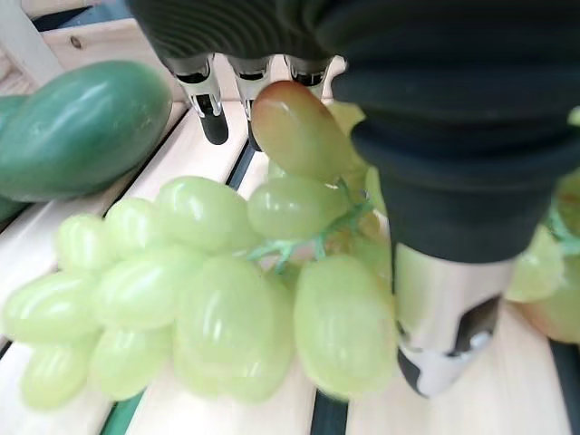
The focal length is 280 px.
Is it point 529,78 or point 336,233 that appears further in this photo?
point 336,233

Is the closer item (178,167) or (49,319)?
(49,319)

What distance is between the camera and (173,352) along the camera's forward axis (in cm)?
10.4

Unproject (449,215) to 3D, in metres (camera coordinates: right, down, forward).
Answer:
(0.028, -0.003, 0.052)

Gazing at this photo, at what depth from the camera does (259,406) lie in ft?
0.317

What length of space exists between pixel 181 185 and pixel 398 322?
0.271ft

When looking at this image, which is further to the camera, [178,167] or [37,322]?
[178,167]

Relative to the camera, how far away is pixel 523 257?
74mm

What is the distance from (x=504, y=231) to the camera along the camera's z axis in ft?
0.170

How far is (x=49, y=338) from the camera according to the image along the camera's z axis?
0.098 meters

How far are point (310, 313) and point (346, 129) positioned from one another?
0.071m

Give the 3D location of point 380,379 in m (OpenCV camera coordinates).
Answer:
(0.021, 0.036, 0.071)

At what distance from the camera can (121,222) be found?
105 millimetres

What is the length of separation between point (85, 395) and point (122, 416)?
0.018 m

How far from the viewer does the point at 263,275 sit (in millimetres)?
90

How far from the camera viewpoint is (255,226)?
0.317 feet

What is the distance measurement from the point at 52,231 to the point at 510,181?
22.9 centimetres
